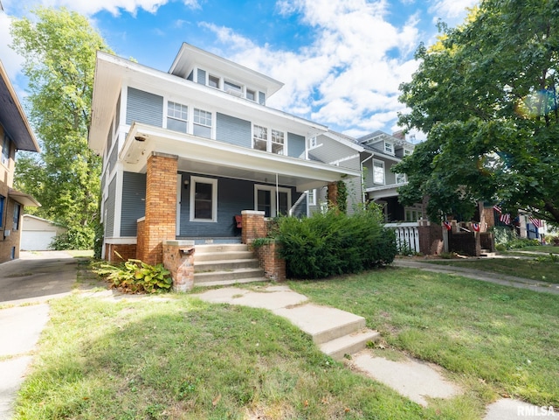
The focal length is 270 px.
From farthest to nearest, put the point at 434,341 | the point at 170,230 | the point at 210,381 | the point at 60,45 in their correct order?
the point at 60,45
the point at 170,230
the point at 434,341
the point at 210,381

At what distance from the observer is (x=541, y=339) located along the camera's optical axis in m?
3.08

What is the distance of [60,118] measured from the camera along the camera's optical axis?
19.5 metres

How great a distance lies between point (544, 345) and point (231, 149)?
6.57 m

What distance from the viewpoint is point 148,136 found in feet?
19.0

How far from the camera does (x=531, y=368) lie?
2.46m

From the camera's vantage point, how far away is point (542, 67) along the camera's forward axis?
746cm

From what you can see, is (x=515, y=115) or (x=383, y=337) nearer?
(x=383, y=337)

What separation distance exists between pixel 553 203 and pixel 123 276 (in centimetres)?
1136

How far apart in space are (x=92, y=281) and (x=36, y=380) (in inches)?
192

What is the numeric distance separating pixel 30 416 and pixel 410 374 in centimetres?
298

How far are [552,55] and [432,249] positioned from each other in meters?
7.49

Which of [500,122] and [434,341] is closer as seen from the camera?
[434,341]

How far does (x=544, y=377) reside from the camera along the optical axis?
233cm

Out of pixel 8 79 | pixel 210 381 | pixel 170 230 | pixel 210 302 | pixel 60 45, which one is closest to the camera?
pixel 210 381

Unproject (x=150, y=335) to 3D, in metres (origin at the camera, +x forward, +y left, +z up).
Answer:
(2.86, 1.39, -1.35)

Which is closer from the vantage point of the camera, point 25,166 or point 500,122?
point 500,122

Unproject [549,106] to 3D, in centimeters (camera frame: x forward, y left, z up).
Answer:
(789, -801, 307)

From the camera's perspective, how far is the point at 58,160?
1933cm

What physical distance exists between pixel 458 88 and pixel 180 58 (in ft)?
33.4

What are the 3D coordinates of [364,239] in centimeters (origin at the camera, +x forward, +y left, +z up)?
(723, -231, -80)

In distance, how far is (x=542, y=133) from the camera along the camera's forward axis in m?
6.78

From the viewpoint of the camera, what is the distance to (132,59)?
20750 mm
